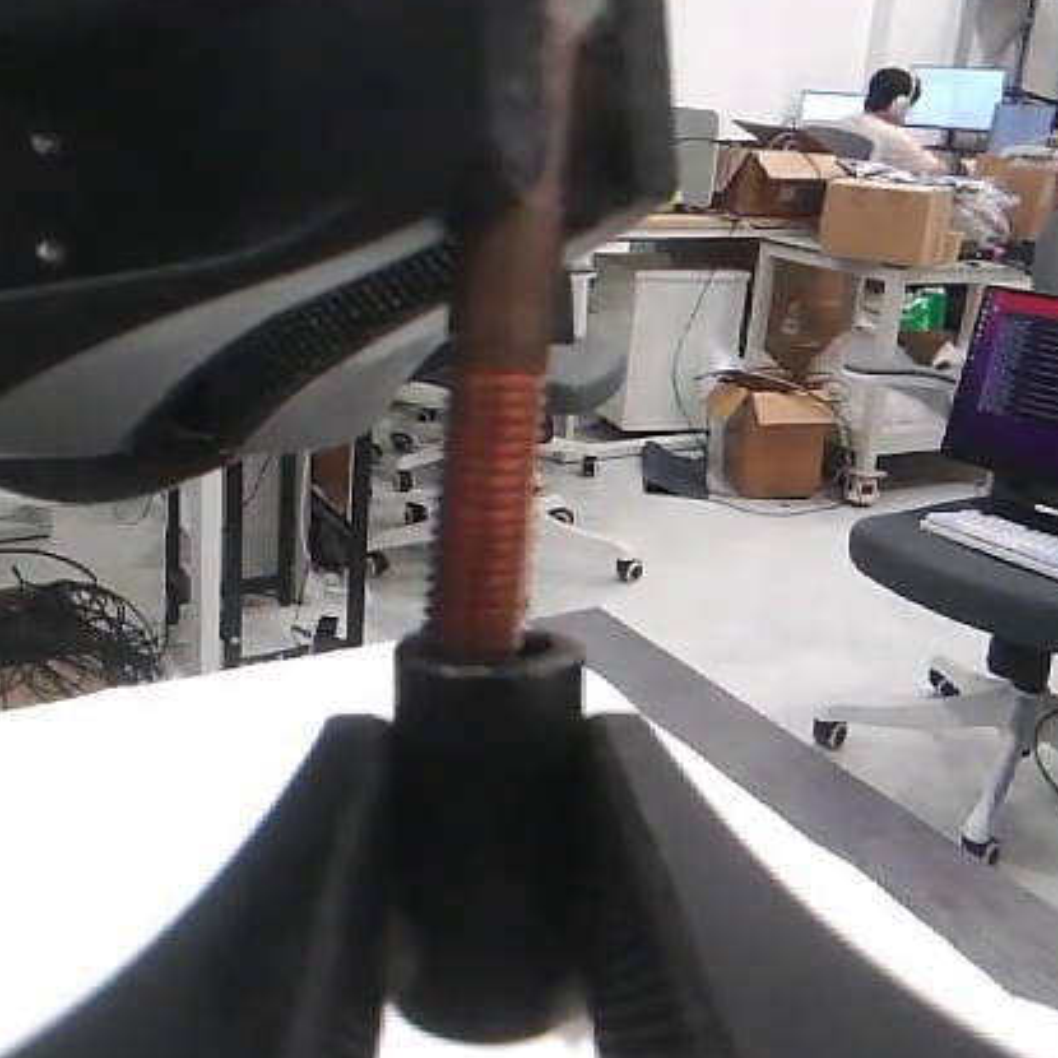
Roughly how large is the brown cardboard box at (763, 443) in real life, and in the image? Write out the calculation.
Physical size ≈ 31.3 cm
Endpoints: (714, 437), (823, 452)
Size in pixels = sqrt((823 - 714)^2 + (452 - 437)^2) = 110 px
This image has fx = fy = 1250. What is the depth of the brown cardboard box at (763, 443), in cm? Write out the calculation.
Depth = focal length * physical size / size in pixels = 1250 * 31.3 / 110 = 355.7 cm
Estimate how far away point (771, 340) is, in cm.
387.6
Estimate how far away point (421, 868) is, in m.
0.11
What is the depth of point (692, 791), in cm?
10.2
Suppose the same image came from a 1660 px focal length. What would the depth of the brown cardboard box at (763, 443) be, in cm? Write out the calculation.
Depth = focal length * physical size / size in pixels = 1660 * 31.3 / 110 = 472.3 cm
